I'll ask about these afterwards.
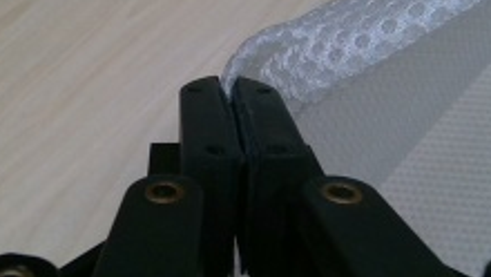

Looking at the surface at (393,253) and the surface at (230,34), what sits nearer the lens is the surface at (393,253).
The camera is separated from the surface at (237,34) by two hundred seventy-four millimetres.
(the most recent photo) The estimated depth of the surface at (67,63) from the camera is two hundred seventy-two millimetres.
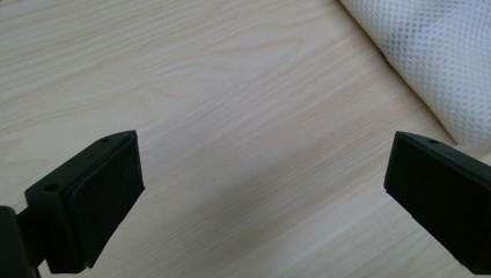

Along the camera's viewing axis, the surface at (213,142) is one hundred seventy millimetres out.
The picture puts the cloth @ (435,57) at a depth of one hundred eighty millimetres.
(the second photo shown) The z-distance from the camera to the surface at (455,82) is one hundred seventy-seven millimetres.
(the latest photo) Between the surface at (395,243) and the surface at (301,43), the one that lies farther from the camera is the surface at (301,43).
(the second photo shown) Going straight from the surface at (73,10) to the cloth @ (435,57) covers two hundred seventy-two millimetres.
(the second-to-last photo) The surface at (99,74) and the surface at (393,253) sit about two hundred thirty-five millimetres from each other.
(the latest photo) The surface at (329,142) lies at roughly one hundred seventy-five millimetres from the camera.
